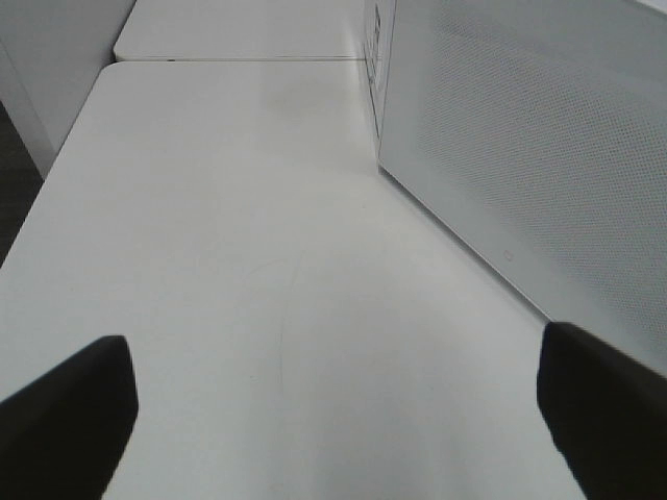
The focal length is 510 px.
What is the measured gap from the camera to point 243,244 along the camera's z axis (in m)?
0.47

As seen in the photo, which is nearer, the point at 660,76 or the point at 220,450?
the point at 660,76

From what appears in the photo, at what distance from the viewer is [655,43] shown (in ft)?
0.86

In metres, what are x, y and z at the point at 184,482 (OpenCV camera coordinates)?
(-0.094, 0.164, 0.333)

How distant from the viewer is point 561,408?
0.11 metres

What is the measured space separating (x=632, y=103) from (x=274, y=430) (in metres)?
0.30

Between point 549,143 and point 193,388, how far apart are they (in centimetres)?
30.3

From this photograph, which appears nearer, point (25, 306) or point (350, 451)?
point (350, 451)

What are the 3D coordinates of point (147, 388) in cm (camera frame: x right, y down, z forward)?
(-13.4, 11.7, 37.7)

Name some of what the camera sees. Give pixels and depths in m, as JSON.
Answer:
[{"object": "white dotted microwave panel", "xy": [542, 157], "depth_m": 0.355}]

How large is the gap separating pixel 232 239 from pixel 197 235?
3.3 cm

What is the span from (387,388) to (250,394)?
100 mm

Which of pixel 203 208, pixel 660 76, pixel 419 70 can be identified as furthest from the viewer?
pixel 203 208

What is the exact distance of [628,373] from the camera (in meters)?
0.09

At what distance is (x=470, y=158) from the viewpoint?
16.48 inches

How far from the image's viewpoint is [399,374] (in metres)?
0.39

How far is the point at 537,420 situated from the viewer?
1.198 ft

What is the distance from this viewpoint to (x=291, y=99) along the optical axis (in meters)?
0.64
